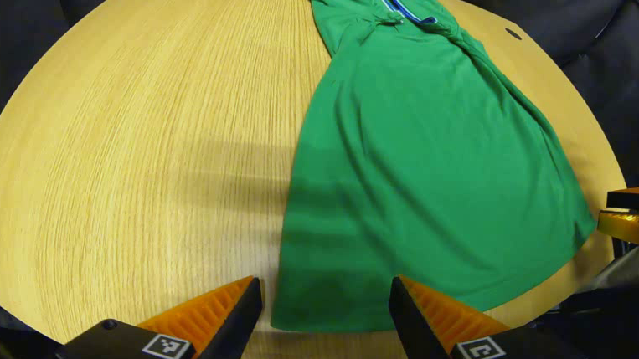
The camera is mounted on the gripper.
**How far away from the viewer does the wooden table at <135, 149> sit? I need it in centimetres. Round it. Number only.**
18

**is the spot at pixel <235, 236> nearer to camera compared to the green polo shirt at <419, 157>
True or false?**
True

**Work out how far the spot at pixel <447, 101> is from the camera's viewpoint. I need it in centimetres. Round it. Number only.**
25

